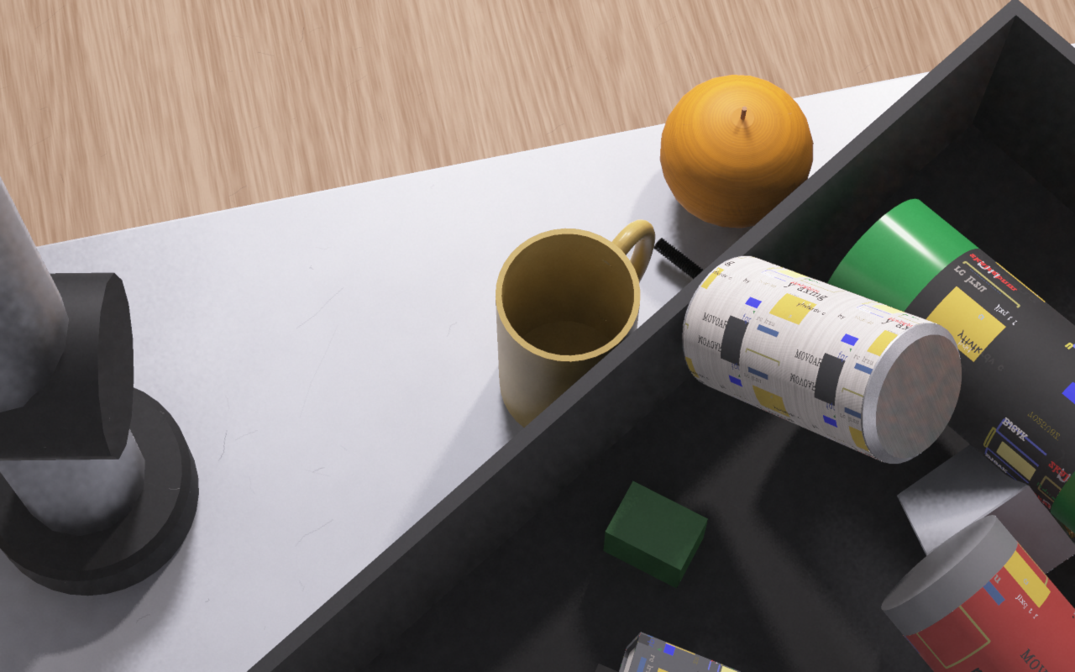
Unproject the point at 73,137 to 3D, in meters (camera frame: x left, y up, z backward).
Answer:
(0.427, 0.183, -1.944)

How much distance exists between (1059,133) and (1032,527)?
0.748 feet

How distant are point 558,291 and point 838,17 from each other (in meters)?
0.979

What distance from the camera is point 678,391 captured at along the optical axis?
1118mm

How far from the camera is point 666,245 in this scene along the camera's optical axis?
3.738ft

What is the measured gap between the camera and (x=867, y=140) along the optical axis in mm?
1043

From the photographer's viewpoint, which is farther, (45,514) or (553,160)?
(553,160)

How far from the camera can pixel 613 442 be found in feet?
3.617

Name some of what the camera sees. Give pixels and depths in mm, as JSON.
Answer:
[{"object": "block", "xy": [654, 534], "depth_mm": 1053}, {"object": "can", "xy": [823, 358], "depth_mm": 939}]

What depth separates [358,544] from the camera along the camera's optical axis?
1089 mm

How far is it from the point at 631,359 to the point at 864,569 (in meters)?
0.180

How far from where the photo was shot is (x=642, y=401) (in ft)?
3.558

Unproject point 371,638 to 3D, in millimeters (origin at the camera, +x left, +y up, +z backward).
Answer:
(81, -148, -1030)

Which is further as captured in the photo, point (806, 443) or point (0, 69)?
point (0, 69)

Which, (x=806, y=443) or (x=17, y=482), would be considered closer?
(x=17, y=482)

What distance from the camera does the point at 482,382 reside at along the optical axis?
112.3cm

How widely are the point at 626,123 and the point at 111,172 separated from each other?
1.558 ft

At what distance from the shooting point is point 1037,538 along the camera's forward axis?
101.1cm
